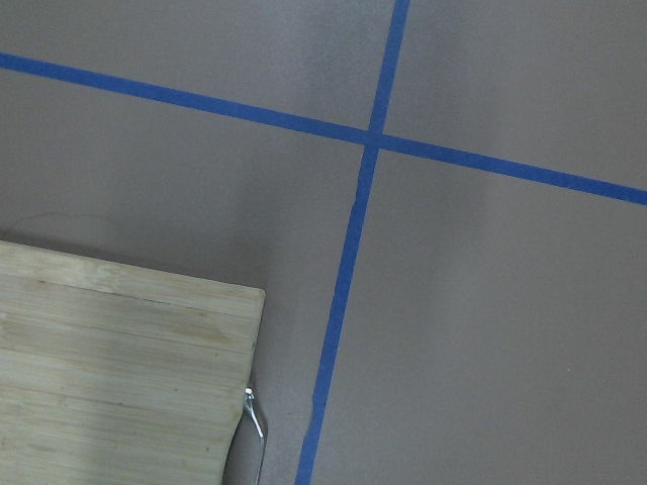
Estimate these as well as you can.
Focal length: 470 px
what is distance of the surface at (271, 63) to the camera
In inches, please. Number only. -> 12.8
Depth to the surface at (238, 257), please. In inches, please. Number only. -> 12.7
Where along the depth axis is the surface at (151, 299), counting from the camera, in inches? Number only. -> 11.8
